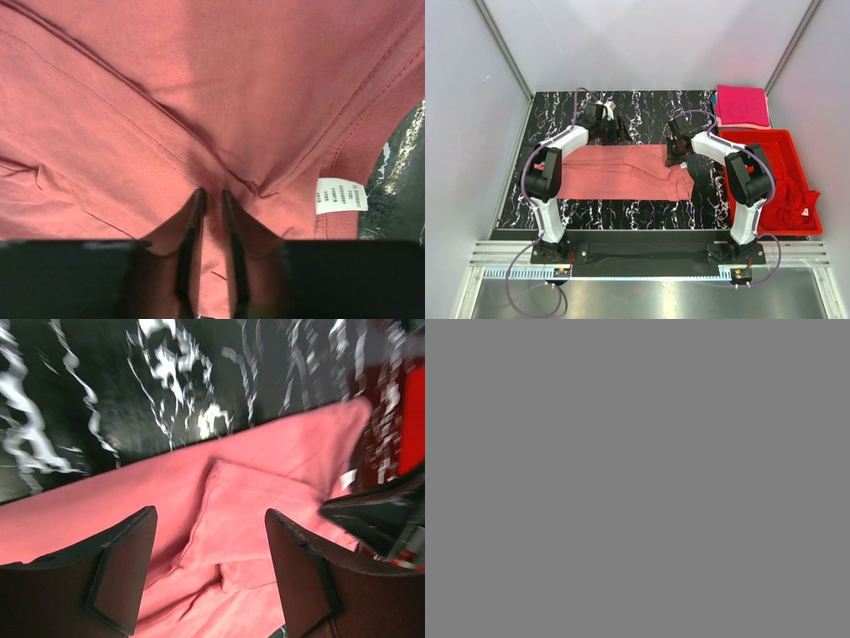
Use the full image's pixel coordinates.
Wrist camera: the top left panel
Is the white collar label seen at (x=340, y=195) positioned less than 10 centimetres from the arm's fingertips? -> yep
